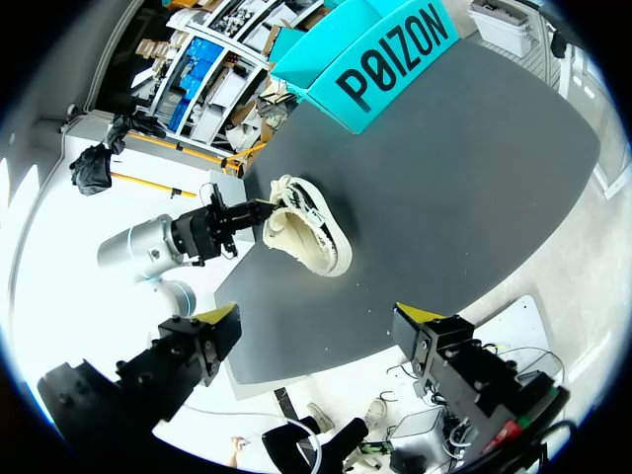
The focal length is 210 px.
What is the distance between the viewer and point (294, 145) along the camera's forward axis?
1.767 ft

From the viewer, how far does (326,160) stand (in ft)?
1.45

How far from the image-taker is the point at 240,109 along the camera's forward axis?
2.18 metres

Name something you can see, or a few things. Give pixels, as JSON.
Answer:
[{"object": "shoe", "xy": [307, 232]}]

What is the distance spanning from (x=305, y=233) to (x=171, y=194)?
1421 mm

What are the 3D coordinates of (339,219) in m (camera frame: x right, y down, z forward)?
(0.040, -0.029, 0.393)

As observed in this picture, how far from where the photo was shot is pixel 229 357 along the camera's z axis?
0.63 metres

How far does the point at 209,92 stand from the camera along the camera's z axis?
5.332 feet

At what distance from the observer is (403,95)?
32.7 centimetres

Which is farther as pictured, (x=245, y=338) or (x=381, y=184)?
(x=245, y=338)

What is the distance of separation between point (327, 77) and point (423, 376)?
0.38 meters

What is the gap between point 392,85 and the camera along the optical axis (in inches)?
12.27

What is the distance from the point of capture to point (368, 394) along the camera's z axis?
0.97 metres

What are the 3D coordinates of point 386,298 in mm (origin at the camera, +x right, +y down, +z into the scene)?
(108, 99, 303)

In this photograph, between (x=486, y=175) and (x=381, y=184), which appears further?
(x=381, y=184)

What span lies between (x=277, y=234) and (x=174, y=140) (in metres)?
2.34

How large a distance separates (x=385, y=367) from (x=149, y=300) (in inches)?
45.13

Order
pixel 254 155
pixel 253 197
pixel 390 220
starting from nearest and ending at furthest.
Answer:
pixel 390 220
pixel 253 197
pixel 254 155
